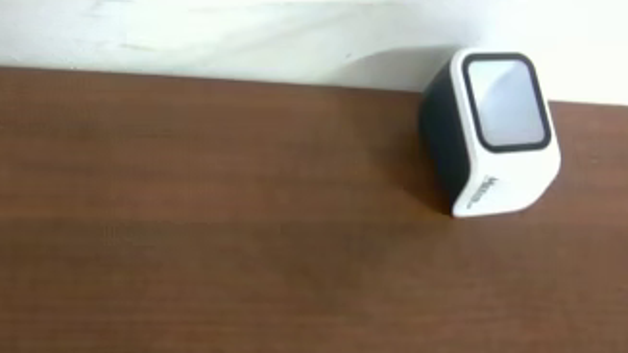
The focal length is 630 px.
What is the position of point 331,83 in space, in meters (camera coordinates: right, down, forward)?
(0.013, -0.087, 0.609)

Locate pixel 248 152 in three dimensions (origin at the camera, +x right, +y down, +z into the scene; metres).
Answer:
(-0.057, -0.020, 0.528)

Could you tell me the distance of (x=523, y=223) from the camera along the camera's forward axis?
582 millimetres

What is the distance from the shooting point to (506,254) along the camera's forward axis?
55.5cm

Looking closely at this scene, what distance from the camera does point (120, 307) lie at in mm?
413

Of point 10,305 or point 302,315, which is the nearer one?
point 10,305

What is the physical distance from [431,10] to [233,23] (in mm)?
168

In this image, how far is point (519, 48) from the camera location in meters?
0.563

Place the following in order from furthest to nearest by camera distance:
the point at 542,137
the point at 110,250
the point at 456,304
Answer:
1. the point at 542,137
2. the point at 456,304
3. the point at 110,250

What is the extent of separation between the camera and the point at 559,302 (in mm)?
543

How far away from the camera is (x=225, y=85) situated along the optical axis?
1.850 feet

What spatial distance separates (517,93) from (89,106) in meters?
0.355

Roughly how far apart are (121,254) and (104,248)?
13mm

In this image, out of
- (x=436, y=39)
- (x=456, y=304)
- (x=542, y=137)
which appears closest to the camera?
(x=456, y=304)

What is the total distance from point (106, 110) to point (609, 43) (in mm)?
469

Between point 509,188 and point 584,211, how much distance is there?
114 mm

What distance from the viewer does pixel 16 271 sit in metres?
0.402

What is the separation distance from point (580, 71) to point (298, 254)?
1.203 feet

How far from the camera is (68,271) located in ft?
1.362

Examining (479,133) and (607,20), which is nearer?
(479,133)

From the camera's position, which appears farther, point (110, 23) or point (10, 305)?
point (110, 23)

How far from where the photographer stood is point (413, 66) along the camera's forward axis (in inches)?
24.08

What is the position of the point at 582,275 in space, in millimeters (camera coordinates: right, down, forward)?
(228, 87, 568)
